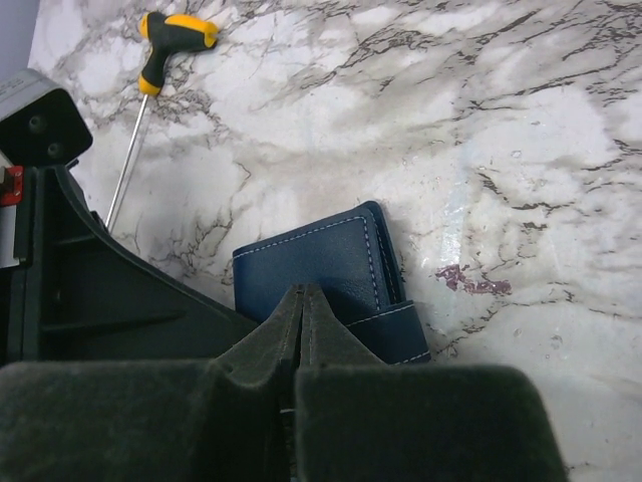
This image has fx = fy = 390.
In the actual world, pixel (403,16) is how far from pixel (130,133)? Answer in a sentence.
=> distance from pixel (403,16) to pixel (130,133) is roughly 214 mm
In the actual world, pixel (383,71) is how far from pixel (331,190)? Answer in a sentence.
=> distance from pixel (383,71) to pixel (331,190) is roughly 56 mm
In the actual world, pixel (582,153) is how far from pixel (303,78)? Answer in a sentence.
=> distance from pixel (582,153) to pixel (303,78) is roughly 128 mm
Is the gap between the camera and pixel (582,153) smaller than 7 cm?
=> No
